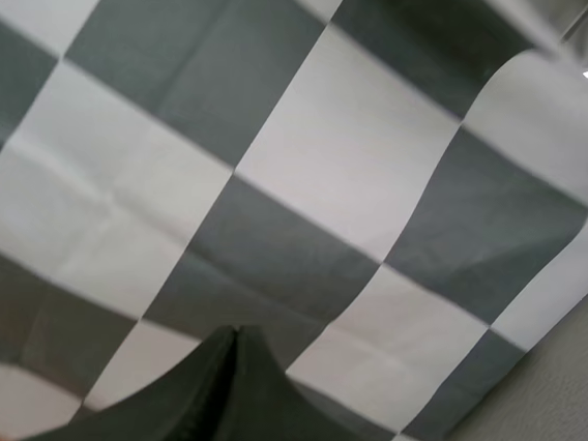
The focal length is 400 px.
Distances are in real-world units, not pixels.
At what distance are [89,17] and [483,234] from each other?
1.281ft

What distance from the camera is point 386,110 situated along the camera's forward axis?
36.1 centimetres

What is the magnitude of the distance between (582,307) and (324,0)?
0.404 metres

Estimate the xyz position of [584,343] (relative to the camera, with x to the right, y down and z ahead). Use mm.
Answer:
(295, 125, 406)

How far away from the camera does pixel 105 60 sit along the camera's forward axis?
0.311m

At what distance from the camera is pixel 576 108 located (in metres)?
0.383

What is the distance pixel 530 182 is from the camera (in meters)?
0.391

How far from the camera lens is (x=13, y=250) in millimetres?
322

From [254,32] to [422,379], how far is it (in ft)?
1.270

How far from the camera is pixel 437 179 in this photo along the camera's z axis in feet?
1.232

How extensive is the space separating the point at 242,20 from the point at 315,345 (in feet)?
1.005

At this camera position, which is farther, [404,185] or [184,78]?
[404,185]

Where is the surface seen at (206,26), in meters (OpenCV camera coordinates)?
(-0.071, -0.157, 0.325)

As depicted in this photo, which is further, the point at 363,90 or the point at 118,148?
the point at 363,90

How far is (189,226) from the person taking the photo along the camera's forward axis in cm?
34.3

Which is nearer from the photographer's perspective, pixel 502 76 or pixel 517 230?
pixel 502 76

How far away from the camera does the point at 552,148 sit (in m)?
0.388
